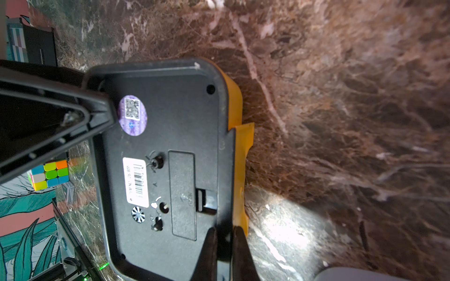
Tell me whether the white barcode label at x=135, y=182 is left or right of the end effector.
left

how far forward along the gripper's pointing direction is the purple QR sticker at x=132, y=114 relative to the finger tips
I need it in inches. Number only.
1.7

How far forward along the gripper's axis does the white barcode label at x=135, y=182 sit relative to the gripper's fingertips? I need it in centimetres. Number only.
3.0

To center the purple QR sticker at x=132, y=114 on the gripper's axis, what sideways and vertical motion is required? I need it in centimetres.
left: 6.4 and up: 5.6

